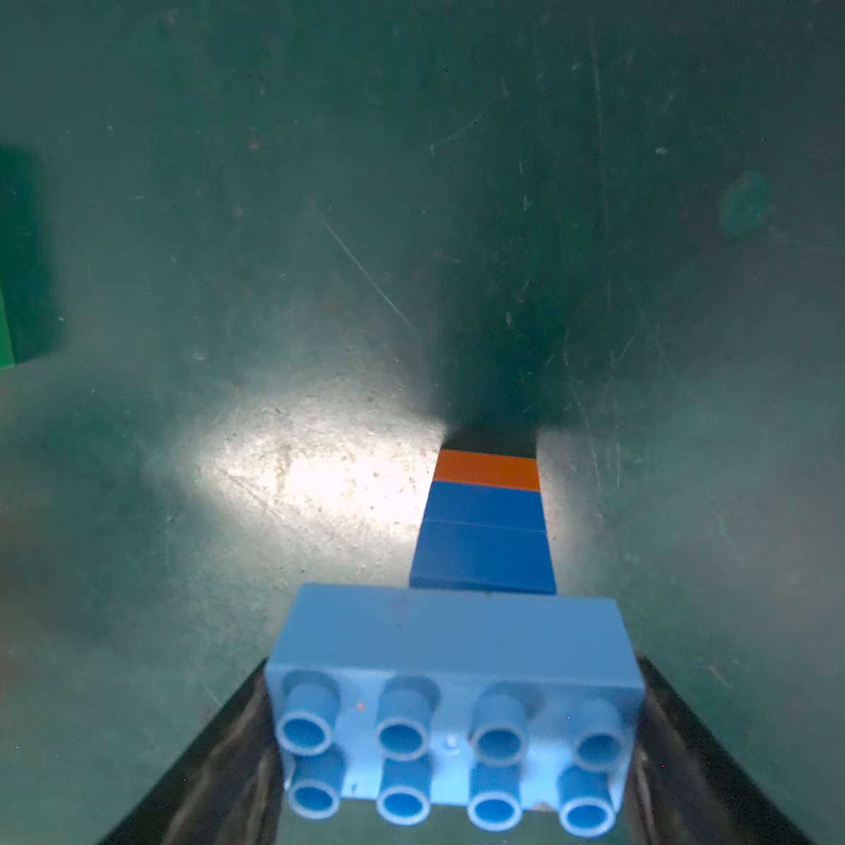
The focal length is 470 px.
Prompt: How long does the top light blue brick seen at (445, 696) measure from end to end? (Unit: centimetres) Format: JSON
Response: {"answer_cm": 6.0}

